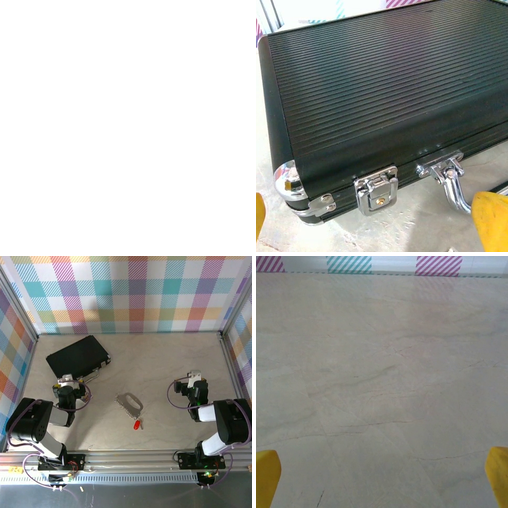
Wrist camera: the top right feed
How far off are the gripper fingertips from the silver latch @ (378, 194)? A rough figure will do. 3 centimetres.
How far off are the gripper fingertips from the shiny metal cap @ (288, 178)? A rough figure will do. 4 centimetres.
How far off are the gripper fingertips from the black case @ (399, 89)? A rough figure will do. 8 centimetres.
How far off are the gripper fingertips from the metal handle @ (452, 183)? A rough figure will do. 7 centimetres.
